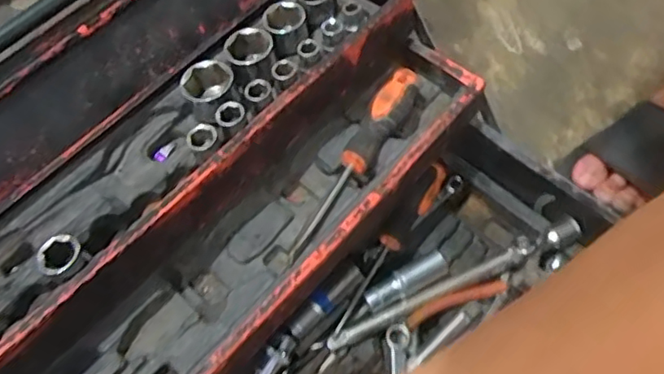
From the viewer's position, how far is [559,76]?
710mm

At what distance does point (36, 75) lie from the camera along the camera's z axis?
447 mm

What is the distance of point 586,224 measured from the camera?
56.0cm

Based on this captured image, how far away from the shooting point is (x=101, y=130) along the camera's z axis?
0.456 m

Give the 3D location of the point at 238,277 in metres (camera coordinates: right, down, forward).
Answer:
(-0.073, 0.071, 0.472)

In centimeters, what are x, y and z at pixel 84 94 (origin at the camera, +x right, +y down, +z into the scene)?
(-19.5, -7.3, 47.4)

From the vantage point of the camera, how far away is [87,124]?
48.2 cm

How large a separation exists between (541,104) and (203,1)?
1.296 feet

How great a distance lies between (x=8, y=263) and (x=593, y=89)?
0.621 metres

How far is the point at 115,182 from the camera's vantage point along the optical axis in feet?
1.524

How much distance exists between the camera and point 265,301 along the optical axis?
42.4 centimetres

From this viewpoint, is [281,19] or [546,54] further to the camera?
[546,54]

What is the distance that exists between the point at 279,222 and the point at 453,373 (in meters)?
0.228

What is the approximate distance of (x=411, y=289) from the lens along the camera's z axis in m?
0.537

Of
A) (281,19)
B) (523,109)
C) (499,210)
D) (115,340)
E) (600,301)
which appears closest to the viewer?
(600,301)

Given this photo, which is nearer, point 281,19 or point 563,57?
point 281,19

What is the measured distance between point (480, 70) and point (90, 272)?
49.8 cm

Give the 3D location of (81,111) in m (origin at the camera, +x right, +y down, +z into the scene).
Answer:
(-0.198, -0.060, 0.477)

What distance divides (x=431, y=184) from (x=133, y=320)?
0.291m

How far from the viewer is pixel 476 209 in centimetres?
61.4

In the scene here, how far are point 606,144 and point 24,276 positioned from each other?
0.546 metres

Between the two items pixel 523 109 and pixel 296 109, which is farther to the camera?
pixel 523 109

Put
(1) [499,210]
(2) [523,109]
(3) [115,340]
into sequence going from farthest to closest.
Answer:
(2) [523,109], (1) [499,210], (3) [115,340]
